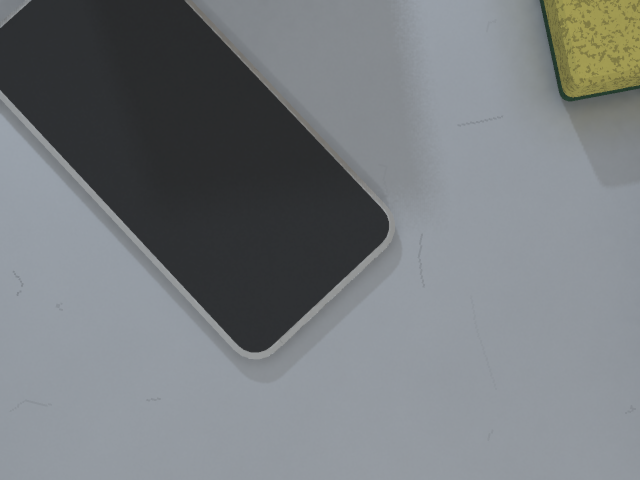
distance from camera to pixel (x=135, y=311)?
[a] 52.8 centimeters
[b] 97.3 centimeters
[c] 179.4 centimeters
a
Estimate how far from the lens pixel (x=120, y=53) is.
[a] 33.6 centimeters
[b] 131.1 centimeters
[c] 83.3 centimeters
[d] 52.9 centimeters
d
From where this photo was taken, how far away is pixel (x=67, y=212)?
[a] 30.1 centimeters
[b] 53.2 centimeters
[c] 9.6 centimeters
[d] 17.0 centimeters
b
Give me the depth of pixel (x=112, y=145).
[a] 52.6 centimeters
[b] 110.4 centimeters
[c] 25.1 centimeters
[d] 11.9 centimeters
a
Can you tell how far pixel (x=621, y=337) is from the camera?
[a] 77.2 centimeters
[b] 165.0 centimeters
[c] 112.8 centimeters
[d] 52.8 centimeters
d
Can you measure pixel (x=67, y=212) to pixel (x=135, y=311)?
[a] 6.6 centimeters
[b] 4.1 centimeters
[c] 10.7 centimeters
b
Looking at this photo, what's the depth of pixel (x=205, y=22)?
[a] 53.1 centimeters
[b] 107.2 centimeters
a
